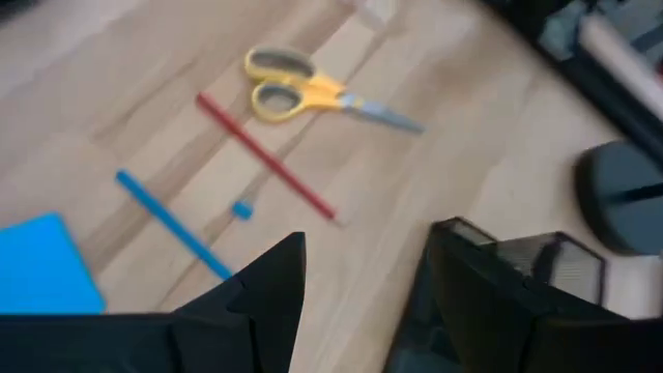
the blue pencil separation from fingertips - 226 mm
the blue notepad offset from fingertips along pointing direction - 85 mm
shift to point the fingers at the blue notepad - 198 mm to the left / 79 mm down
